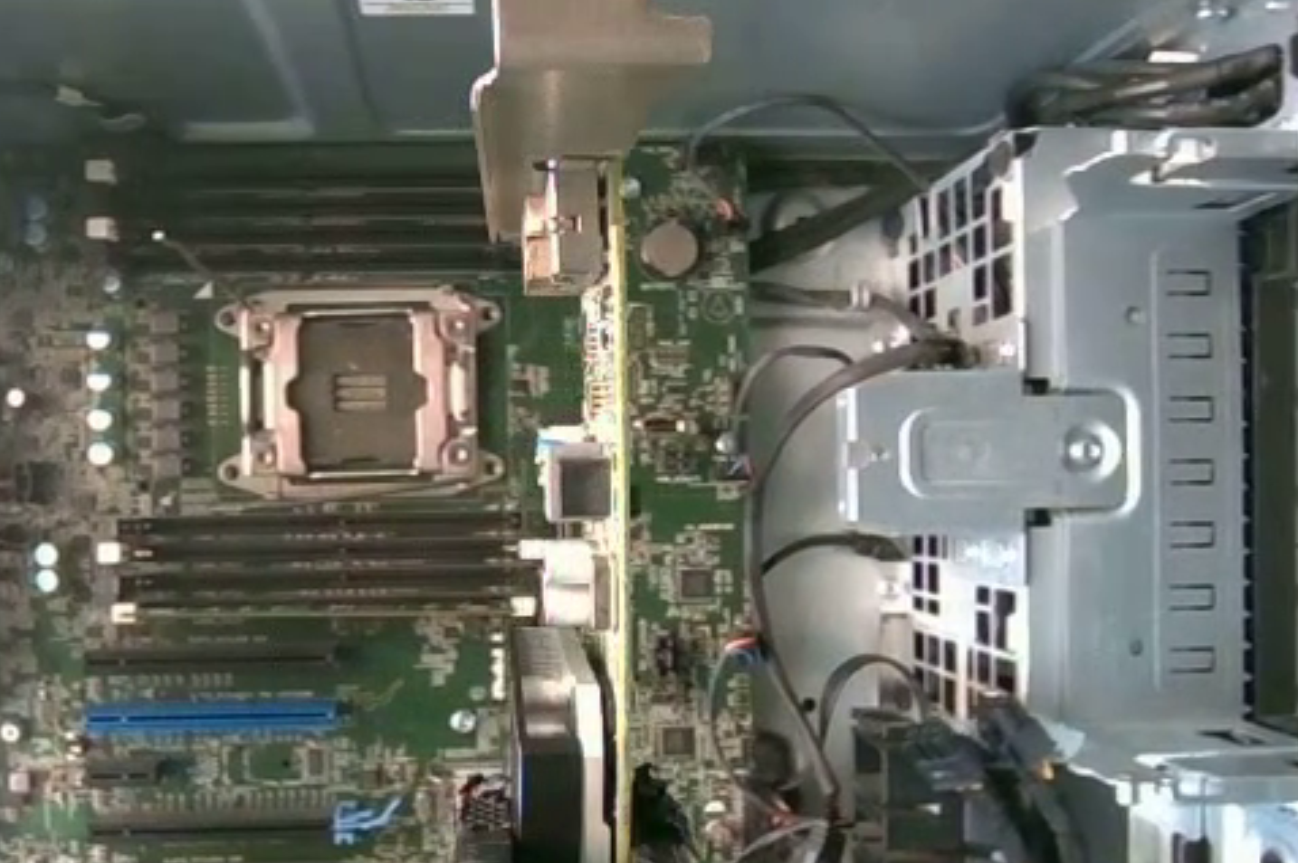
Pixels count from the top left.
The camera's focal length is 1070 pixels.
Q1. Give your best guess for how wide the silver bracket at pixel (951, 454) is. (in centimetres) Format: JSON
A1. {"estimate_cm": 4.8}

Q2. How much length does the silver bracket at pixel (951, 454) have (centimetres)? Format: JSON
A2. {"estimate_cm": 8.8}

